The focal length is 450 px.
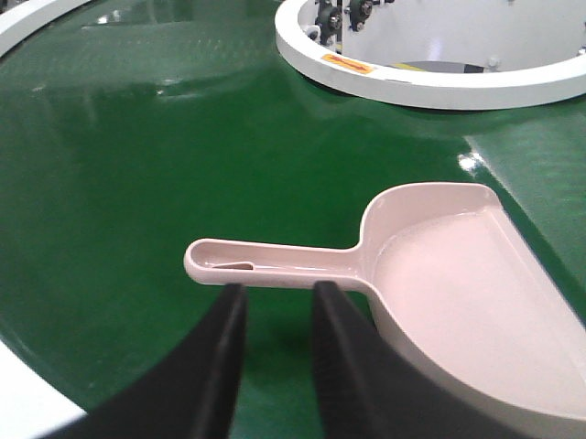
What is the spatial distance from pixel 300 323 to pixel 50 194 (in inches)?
12.70

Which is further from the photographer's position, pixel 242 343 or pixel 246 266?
pixel 246 266

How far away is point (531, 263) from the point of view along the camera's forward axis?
38.8 cm

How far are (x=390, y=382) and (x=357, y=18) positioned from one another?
1033 millimetres

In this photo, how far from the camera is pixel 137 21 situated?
0.939 meters

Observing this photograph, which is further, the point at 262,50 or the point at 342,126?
the point at 262,50

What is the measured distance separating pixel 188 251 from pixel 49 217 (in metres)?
0.257

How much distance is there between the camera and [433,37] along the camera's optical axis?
1.066 m

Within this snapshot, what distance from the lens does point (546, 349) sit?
1.079ft

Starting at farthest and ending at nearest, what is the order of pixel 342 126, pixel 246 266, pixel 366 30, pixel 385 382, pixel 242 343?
pixel 366 30
pixel 342 126
pixel 246 266
pixel 242 343
pixel 385 382

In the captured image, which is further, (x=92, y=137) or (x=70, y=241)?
(x=92, y=137)

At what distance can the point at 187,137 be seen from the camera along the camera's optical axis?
582 mm

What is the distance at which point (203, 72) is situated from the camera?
725 millimetres

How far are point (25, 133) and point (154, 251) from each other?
1.033 feet

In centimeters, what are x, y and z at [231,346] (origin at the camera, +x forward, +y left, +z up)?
(9.3, 1.0, -3.0)

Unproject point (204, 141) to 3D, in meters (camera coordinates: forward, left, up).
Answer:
(0.574, 0.096, 0.075)

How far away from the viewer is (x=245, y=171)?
519 mm

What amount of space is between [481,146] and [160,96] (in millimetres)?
443

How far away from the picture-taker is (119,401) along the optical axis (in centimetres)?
7.1

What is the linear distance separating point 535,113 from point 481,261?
278 millimetres

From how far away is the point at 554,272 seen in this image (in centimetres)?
38.4

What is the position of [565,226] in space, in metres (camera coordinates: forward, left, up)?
(0.423, -0.265, -0.024)

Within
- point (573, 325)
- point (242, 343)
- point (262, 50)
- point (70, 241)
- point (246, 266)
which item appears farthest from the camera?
point (262, 50)
